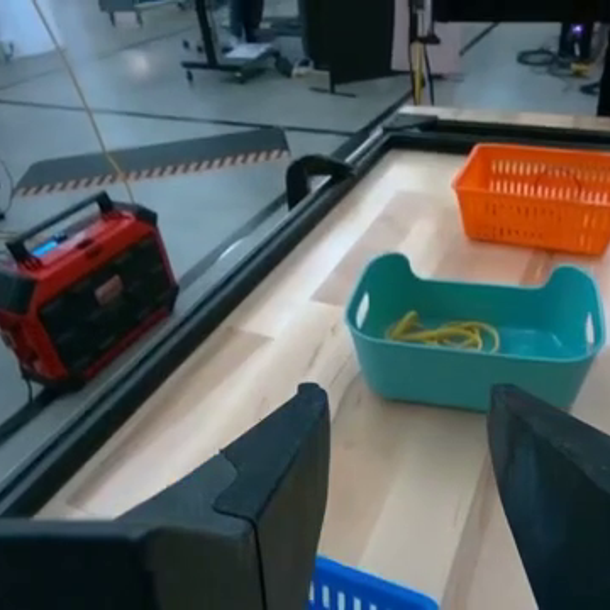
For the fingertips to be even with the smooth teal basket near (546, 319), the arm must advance 0.264 m.
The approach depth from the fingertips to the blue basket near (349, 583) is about 0.069 m.
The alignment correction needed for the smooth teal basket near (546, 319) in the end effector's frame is 0.119 m right and 0.082 m down.
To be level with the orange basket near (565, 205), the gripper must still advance 0.371 m.
